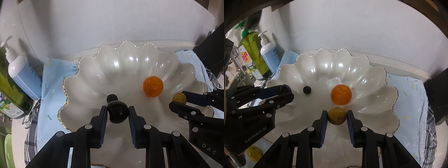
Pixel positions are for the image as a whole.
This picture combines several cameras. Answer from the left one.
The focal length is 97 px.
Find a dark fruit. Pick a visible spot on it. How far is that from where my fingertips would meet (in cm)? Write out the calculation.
Where the fingertips would meet: pixel (117, 109), depth ≈ 13.1 cm
Dark fruit: pixel (117, 113), depth ≈ 10.9 cm
Ahead = object depth − fingertip depth = 10.9 − 13.1 = -2.2 cm
Right of the fingertips ≈ 0.0 cm
Down from the fingertips ≈ -0.1 cm
Straight-line distance = √(ahead² + right² + down²) = √((-2.2)² + 0.0² + (-0.1)²) = 2.2 cm
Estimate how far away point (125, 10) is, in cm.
17.6
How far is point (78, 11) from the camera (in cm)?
14.5
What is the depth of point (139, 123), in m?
0.09
